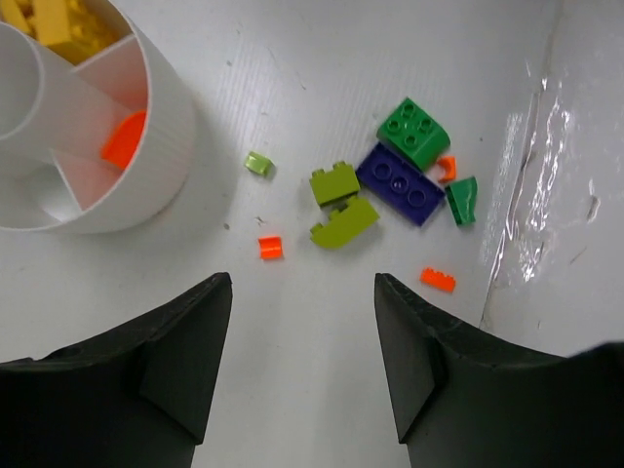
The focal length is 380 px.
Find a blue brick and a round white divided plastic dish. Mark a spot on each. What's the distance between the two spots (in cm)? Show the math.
Blue brick: pixel (393, 177), depth: about 28.0 cm
Round white divided plastic dish: pixel (61, 109), depth: about 20.2 cm
Difference in the image plane: about 19.5 cm
Depth difference = 28.0 - 20.2 = 7.8 cm
Straight-line distance = sqrt(difference in the image plane^2 + depth difference^2) = sqrt(19.5^2 + 7.8^2) = 21.0 cm
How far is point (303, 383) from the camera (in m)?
0.293
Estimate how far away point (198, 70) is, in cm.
30.2
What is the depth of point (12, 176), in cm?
28.1
